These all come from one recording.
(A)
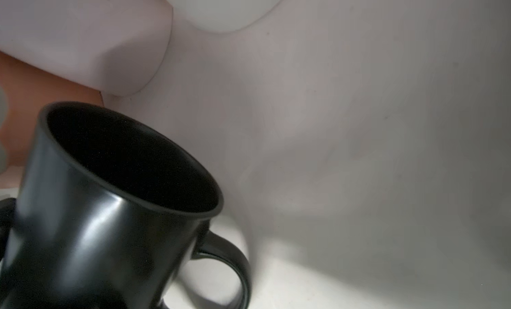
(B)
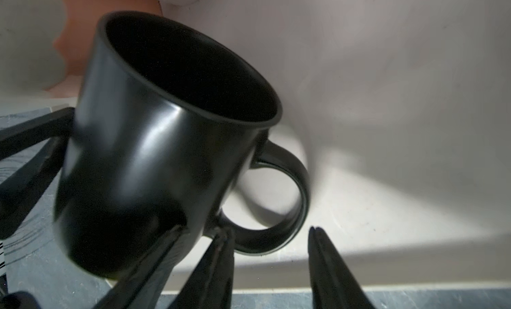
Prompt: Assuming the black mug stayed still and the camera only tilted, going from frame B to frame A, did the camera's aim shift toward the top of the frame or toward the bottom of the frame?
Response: toward the top of the frame

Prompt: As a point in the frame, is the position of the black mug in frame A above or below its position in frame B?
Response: below

